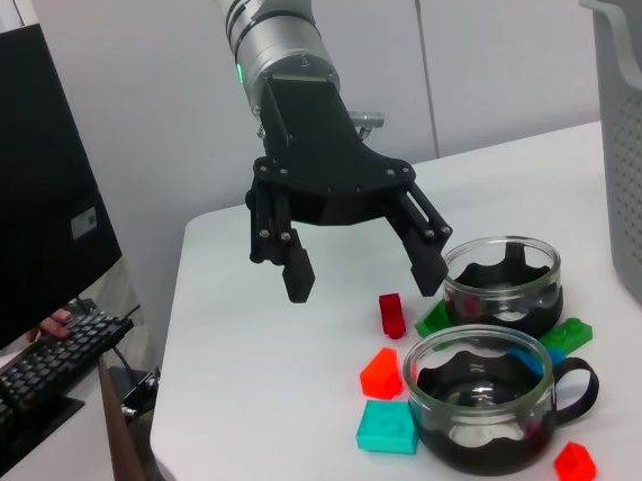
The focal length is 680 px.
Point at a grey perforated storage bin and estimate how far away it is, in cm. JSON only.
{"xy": [621, 39], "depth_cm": 38.0}
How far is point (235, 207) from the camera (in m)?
0.792
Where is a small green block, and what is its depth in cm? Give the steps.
Pixel: (386, 430)
Endpoints: (360, 426), (414, 428)
Apparent size = √((414 − 360)² + (428 − 426)²) = 54 px
Real size ≈ 3.0 cm
Distance = focal length × real size / apparent size = 680 × 3.0 / 54 = 37.8 cm
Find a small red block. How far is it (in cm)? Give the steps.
Pixel: (572, 455)
Endpoints: (554, 461), (591, 461)
Apparent size = 591 − 554 = 37 px
Real size ≈ 1.7 cm
Distance = focal length × real size / apparent size = 680 × 1.7 / 37 = 31.2 cm
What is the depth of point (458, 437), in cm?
34.1
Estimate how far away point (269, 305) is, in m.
0.568
